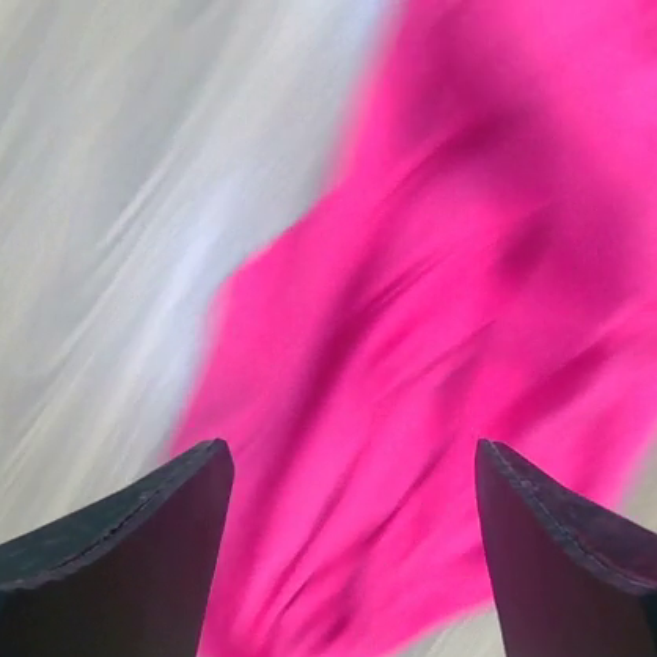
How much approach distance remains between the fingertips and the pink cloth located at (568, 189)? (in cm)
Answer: ~13.6 cm
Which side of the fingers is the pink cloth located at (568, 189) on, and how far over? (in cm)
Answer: 8.4 cm to the right
